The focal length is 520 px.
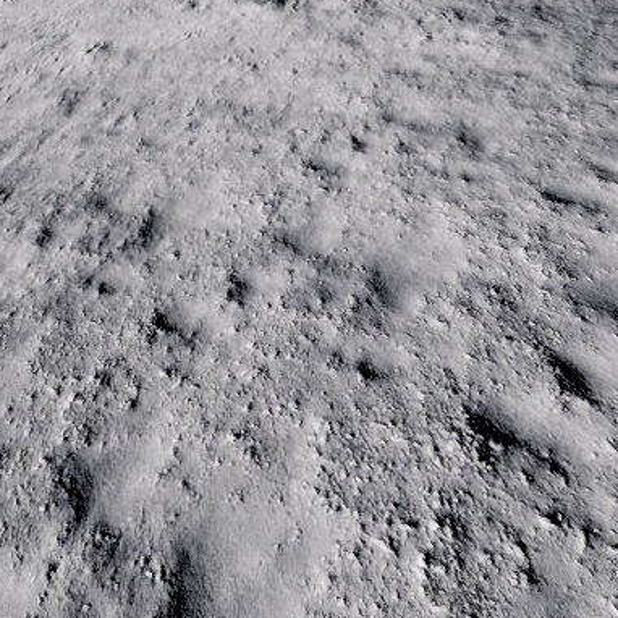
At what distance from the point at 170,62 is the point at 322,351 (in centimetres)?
1199

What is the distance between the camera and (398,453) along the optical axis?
5.01 m

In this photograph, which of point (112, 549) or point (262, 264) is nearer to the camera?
point (112, 549)

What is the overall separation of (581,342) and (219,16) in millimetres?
16012

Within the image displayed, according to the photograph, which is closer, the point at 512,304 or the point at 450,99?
the point at 512,304

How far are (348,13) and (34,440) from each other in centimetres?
1423

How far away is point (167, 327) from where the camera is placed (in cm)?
675

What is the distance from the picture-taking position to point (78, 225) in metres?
8.98

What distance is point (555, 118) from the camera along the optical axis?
357 inches

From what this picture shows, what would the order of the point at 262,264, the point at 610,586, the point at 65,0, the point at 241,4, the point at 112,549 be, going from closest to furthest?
the point at 610,586 → the point at 112,549 → the point at 262,264 → the point at 241,4 → the point at 65,0

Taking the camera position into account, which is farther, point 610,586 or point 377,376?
point 377,376

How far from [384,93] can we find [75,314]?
25.4 ft

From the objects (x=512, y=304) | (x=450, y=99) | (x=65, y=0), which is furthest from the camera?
(x=65, y=0)

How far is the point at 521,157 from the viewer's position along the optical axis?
8.34 m

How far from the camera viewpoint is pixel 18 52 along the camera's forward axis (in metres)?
17.5

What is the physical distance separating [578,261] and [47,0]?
25.9m

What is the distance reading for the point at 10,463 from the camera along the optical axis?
5.62m

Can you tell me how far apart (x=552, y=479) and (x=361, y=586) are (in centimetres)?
183

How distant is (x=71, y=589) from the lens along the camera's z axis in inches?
182

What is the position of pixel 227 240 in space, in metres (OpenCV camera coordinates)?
(-1.27, -1.11, 7.99)

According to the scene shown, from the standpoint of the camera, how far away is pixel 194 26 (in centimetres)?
1608

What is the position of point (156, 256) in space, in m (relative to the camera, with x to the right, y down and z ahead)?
(-2.35, -0.86, 7.95)

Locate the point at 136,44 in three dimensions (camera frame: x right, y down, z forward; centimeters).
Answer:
(-561, -865, 1584)
